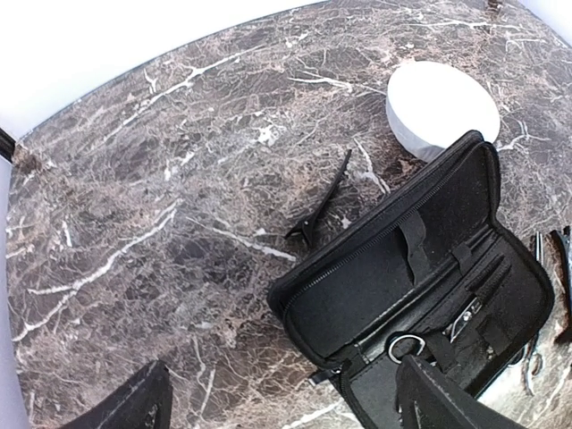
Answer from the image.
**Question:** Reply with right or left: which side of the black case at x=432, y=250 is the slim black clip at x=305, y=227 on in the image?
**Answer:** left

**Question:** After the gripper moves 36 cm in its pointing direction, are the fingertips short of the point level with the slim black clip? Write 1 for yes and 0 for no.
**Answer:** 0

